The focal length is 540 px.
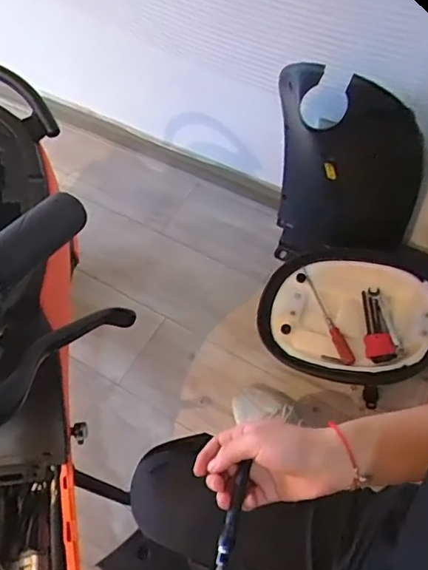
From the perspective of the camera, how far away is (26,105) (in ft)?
2.563

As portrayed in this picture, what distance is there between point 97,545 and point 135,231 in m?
0.797

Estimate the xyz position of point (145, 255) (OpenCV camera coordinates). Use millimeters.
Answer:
(-185, -80, 1451)

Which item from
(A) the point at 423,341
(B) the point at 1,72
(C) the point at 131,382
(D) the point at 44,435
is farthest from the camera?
(C) the point at 131,382

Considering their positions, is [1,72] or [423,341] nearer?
[1,72]

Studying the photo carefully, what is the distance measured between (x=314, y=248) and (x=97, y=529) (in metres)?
0.803

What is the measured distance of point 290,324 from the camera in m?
1.205

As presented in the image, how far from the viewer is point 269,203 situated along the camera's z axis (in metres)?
1.461

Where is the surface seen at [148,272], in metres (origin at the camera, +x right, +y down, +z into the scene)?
(-0.173, -0.033, 1.430)

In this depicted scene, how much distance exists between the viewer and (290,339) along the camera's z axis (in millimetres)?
1181

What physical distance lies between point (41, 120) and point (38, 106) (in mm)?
22

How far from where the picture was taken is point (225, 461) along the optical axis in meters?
0.505

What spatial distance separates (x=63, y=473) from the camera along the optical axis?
0.903 metres

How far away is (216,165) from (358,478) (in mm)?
1120

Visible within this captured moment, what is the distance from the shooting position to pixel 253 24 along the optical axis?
0.942 m

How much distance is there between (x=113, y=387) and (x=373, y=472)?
818 mm

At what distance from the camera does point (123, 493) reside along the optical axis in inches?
43.17

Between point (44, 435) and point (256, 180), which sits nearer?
point (44, 435)

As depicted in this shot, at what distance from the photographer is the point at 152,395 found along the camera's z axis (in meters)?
1.216

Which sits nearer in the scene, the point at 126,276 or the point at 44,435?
the point at 44,435

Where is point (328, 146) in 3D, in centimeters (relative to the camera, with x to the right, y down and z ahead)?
(19.1, -23.1, 90.6)

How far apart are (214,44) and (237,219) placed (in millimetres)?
463

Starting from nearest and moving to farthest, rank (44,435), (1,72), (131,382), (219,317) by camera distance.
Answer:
(1,72) → (44,435) → (131,382) → (219,317)
